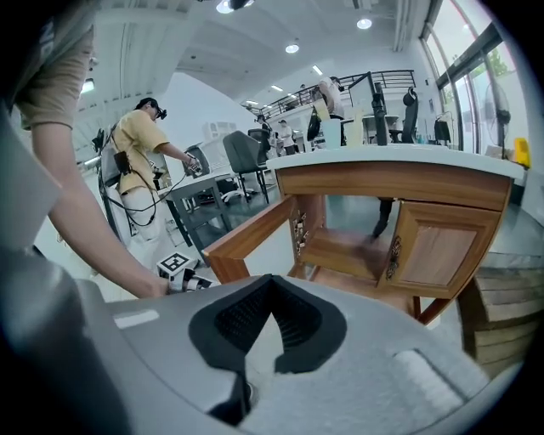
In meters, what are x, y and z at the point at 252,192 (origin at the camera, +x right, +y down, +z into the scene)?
(-0.277, -0.347, 1.938)

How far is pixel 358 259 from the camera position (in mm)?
383

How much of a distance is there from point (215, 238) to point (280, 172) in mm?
1069

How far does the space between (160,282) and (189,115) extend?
3.525m

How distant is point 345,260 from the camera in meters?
0.396

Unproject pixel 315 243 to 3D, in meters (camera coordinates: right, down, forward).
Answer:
(0.184, 0.117, 0.506)

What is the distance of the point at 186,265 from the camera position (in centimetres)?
26.4

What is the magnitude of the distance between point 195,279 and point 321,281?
638 millimetres

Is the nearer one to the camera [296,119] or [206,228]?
[206,228]

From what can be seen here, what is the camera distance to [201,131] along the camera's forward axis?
253.5 cm

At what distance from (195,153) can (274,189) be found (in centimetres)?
139.2

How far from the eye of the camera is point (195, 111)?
7.506 ft

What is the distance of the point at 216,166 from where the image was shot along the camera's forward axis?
1.552 metres

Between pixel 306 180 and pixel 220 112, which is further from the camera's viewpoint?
pixel 220 112

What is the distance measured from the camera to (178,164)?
1.937 meters

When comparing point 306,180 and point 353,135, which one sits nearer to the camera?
point 306,180

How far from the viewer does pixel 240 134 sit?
3.494 feet
